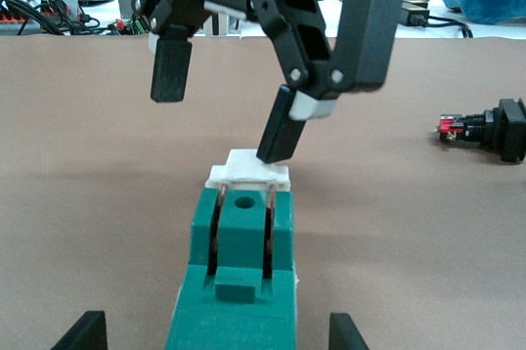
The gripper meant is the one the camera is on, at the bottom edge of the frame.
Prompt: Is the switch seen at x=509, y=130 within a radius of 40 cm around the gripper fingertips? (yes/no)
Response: yes

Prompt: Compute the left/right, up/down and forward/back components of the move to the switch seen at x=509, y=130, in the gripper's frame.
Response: 20.2 cm to the right, 9.6 cm up, 11.3 cm forward

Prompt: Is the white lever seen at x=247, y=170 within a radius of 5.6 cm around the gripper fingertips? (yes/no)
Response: no

